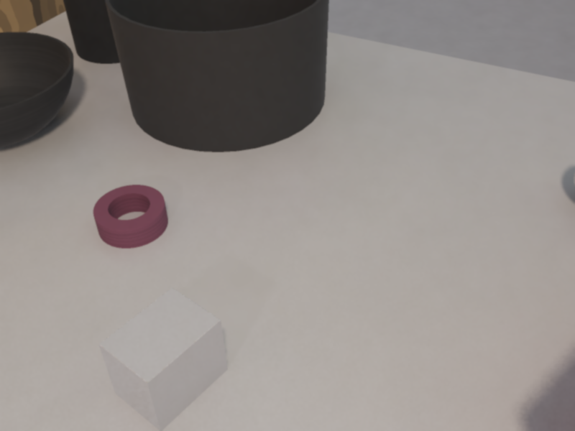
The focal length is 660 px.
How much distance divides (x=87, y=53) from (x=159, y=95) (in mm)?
207

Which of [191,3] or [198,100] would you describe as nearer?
[198,100]

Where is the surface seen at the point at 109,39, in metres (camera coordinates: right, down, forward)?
(-0.191, -0.190, 0.705)

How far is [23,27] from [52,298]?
0.56m

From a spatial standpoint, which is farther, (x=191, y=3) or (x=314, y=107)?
(x=191, y=3)

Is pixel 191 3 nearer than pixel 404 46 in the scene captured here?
Yes

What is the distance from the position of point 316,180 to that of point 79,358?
0.24m

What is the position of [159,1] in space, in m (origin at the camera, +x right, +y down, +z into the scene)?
(-0.130, -0.218, 0.665)

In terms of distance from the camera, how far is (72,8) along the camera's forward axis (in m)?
0.69

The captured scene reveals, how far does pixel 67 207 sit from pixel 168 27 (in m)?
0.25

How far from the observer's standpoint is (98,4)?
2.230 feet

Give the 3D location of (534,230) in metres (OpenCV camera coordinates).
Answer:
(0.187, 0.011, 0.498)

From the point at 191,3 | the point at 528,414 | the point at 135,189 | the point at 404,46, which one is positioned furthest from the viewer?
the point at 404,46

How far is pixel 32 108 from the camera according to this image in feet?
1.83

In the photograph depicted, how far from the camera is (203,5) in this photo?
69.3 cm

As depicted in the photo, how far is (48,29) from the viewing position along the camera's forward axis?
2.616 ft

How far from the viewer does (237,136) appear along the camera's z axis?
0.58m

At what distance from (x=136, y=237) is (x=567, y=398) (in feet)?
1.01

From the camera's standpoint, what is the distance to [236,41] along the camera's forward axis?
518 mm

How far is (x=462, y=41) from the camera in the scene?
2166mm

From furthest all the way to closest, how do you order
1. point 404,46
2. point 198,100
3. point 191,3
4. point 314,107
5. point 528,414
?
point 404,46
point 191,3
point 314,107
point 198,100
point 528,414

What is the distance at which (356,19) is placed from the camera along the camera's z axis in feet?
7.61

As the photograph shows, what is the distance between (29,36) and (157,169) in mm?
211
